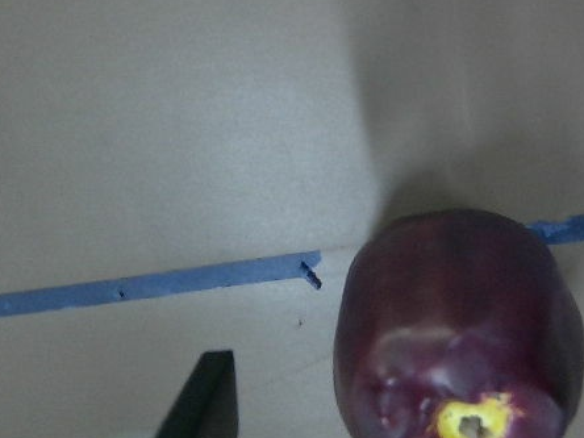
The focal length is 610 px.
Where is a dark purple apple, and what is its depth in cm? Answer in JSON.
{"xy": [458, 338], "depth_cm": 14.9}
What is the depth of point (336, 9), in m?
0.196
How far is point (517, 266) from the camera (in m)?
0.163
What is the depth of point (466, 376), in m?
0.147
